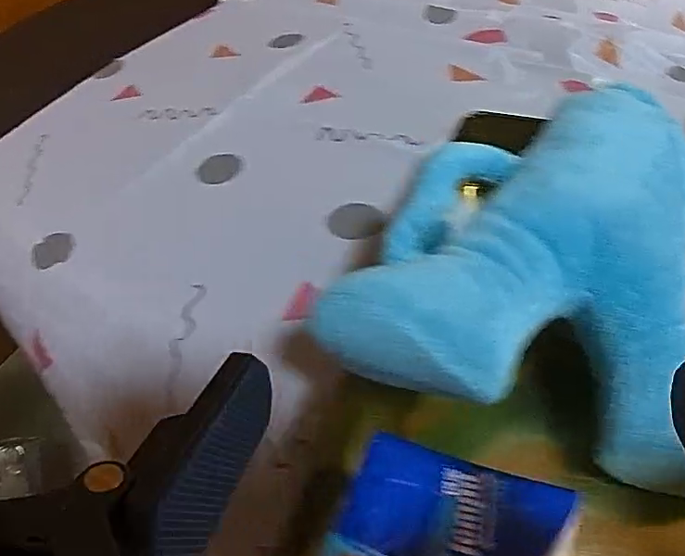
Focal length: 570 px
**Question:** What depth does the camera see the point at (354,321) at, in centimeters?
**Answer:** approx. 16.6 cm

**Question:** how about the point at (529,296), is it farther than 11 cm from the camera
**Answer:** yep

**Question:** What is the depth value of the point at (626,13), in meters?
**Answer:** approx. 0.469 m

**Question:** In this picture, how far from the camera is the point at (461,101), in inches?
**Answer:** approx. 15.3 in

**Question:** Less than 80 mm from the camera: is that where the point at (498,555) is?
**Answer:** nope

